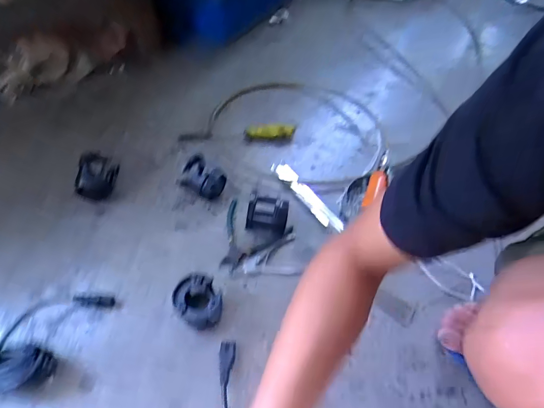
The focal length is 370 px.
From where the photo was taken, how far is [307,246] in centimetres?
71.3

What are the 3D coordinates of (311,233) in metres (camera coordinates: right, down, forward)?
(0.076, 0.056, 0.714)

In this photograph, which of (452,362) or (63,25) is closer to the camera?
(452,362)

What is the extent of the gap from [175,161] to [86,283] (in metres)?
0.29

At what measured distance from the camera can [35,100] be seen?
3.009 feet

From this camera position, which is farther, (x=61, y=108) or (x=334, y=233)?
(x=61, y=108)

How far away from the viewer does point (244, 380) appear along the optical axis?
1.777 feet

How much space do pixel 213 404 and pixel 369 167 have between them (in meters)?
0.55

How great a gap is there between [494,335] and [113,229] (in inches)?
25.82

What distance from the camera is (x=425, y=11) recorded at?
1312mm

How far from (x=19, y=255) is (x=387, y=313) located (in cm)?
66.5

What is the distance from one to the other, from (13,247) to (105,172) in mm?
213

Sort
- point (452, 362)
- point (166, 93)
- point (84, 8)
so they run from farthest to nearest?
point (166, 93) → point (84, 8) → point (452, 362)

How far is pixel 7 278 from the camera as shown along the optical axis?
651 mm

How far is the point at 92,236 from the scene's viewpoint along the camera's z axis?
706 mm

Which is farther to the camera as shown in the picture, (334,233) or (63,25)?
(63,25)

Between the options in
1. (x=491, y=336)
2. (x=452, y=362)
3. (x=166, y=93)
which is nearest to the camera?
(x=491, y=336)

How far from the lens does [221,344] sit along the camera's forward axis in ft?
1.90

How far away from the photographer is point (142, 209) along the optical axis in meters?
0.74

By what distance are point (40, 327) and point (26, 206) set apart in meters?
0.28

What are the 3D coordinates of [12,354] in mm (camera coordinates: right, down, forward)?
(-379, 220, 540)

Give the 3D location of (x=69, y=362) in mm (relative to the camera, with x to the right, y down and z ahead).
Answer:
(-306, 240, 560)

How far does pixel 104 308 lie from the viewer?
2.020ft
